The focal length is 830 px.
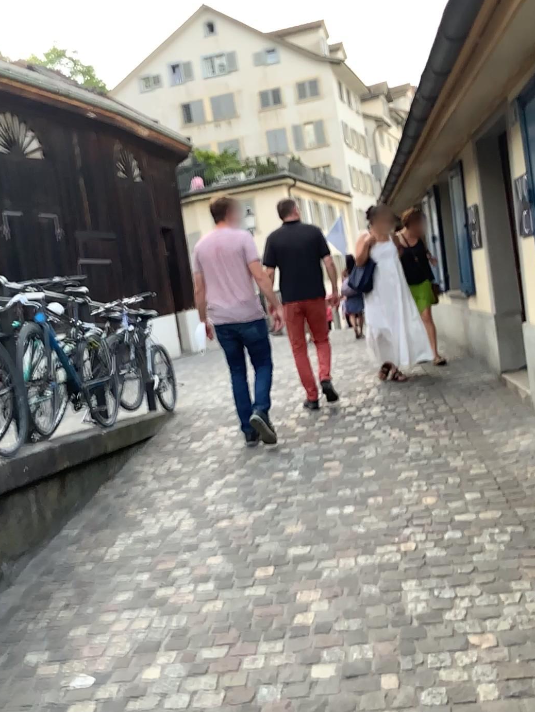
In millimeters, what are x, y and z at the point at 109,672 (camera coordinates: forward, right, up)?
(3093, -576, -1161)

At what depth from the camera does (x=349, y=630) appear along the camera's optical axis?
3.12m

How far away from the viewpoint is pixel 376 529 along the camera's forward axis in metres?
4.07

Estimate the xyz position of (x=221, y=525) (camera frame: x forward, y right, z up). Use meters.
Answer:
(4.49, -0.24, -0.92)

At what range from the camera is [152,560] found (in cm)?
416

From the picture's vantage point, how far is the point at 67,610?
3722mm

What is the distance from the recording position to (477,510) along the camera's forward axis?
4.10 metres

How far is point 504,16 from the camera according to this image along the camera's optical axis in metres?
3.75

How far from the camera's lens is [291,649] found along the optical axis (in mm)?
3044

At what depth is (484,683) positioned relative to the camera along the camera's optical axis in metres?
2.63

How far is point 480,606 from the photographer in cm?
313
